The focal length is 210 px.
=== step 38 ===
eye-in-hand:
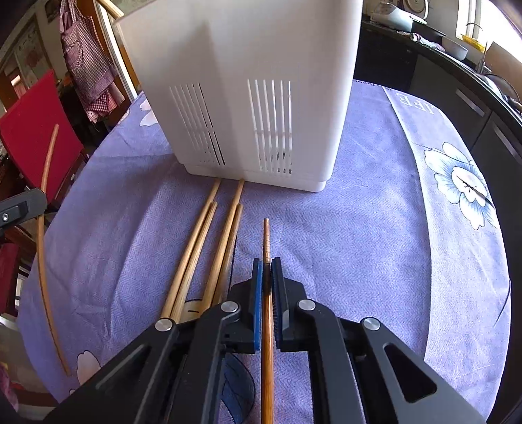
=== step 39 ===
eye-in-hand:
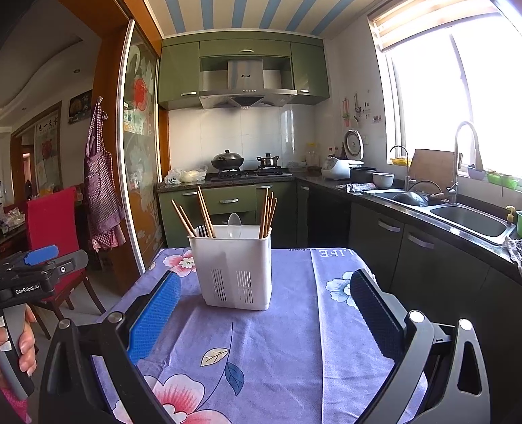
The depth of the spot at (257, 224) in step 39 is one hundred eighty-nine centimetres.
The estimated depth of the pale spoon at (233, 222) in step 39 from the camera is thirty-eight centimetres.
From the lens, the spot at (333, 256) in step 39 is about fifty-six centimetres away.
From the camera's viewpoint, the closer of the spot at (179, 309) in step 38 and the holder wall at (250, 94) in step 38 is the holder wall at (250, 94) in step 38.
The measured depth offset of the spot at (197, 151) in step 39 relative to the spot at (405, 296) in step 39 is one hundred fifty-three centimetres.
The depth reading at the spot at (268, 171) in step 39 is two hundred three centimetres.
